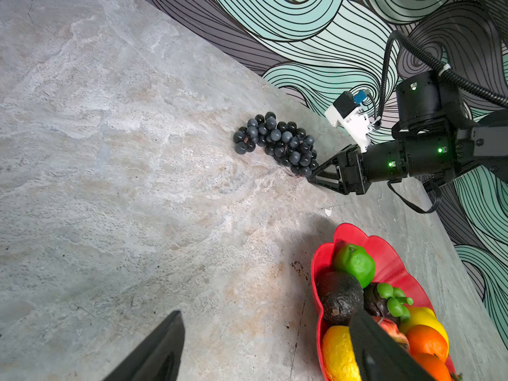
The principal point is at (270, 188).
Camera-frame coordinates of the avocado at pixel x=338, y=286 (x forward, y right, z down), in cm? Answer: (23.7, 7.9, 9.4)
